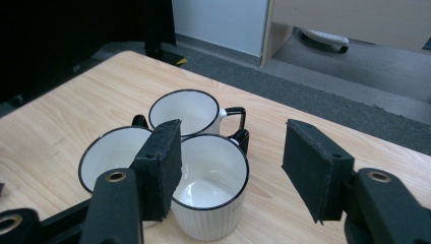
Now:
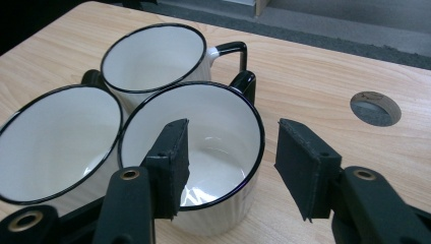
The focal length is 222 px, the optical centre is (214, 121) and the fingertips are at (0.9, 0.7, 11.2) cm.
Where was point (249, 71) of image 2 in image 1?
[245, 129]
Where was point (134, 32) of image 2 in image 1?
[171, 93]
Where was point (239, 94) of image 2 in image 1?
[235, 144]
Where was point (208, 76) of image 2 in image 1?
[218, 130]
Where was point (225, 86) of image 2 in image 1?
[226, 138]
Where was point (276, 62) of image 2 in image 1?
[269, 119]
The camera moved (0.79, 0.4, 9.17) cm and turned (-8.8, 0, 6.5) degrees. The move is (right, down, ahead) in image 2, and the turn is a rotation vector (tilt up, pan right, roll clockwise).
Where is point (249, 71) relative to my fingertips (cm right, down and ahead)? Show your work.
Match in image 1: (245, 129)
Lens distortion: small
With the camera's turn undone = (245, 129) rotated by (8.8, 0, -6.5) degrees = (244, 91)
Disparity in y = 91 - 71 = 20 px
Pixels from centre = 91 - 121 = -30 px
Depth = (focal length · move down - pixels from centre · move ahead) / disparity = (222 · 0.4 - (-30) · 9.17) / 20 = (88.8 - (-275.1)) / 20 = 363.9 / 20 = 18.2 cm
Right of the camera = (x - centre x) · depth / focal length = (249 - 214) · 18.2 / 222 = 2.9 cm
Down from the camera = (y - centre y) · depth / focal length = (71 - 121) · 18.2 / 222 = -4.1 cm
From the fingertips = (right, down, depth) - fingertips = (2.9, -4.1, 18.2) - (0.9, 0.7, 11.2) = (2.0, -4.8, 7.0) cm
Between the fingers? no
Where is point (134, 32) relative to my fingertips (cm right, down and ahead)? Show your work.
Match in image 1: (171, 93)
Lens distortion: small
With the camera's turn undone = (171, 93) rotated by (8.8, 0, -6.5) degrees = (165, 63)
Disparity in x = 165 - 134 = 31 px
Pixels from centre = 165 - 214 = -49 px
Depth = (focal length · move right - pixels from centre · move ahead) / disparity = (222 · 0.79 - (-49) · 9.17) / 31 = (175.38 - (-449.33)) / 31 = 624.71 / 31 = 20.2 cm
Right of the camera ≈ -7.3 cm
Down from the camera ≈ -8.2 cm
From the fingertips = (right, down, depth) - fingertips = (-7.3, -8.2, 20.2) - (0.9, 0.7, 11.2) = (-8.2, -8.9, 9.0) cm
Between the fingers? no
